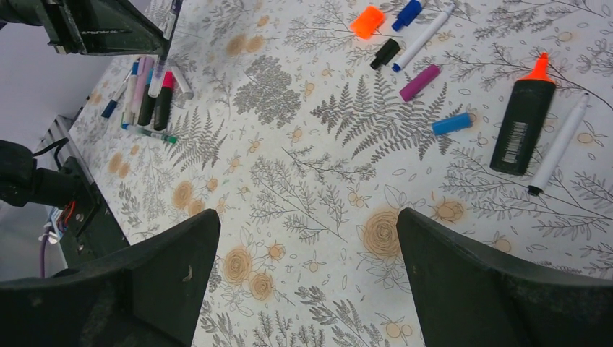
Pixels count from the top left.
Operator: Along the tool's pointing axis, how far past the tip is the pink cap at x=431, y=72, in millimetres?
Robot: 180 mm.
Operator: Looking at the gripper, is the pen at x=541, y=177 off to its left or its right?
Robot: Right.
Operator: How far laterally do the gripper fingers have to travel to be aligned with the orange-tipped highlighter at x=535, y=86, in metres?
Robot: 0.173 m right, roughly.
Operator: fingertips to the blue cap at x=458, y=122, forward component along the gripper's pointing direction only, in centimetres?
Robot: Approximately 12.4 cm.
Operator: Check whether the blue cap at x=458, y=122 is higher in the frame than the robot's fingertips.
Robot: Yes.
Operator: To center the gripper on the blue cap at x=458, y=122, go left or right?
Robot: Right, that's it.
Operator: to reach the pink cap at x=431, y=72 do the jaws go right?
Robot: Yes
